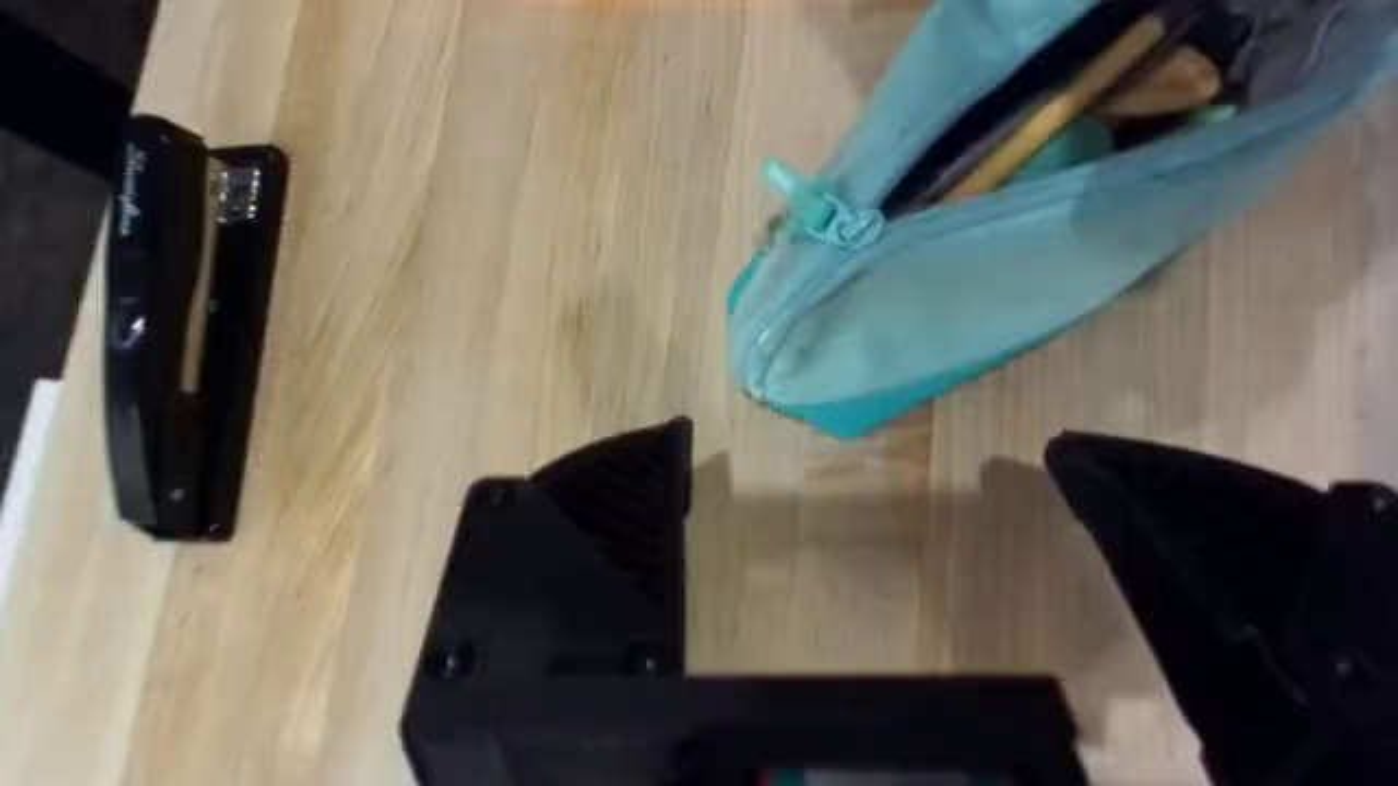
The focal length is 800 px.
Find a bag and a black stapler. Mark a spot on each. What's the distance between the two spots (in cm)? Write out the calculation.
Bag: pixel (1027, 260), depth ≈ 24.0 cm
Black stapler: pixel (186, 328), depth ≈ 33.8 cm
Difference in the image plane ≈ 31.6 cm
Depth difference = 33.8 - 24.0 = 9.8 cm
Distance = sqrt(difference in the image plane^2 + depth difference^2) = sqrt(31.6^2 + 9.8^2) = 33.1 cm
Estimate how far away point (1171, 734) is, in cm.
26.4
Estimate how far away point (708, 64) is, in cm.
34.7
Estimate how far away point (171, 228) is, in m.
0.33
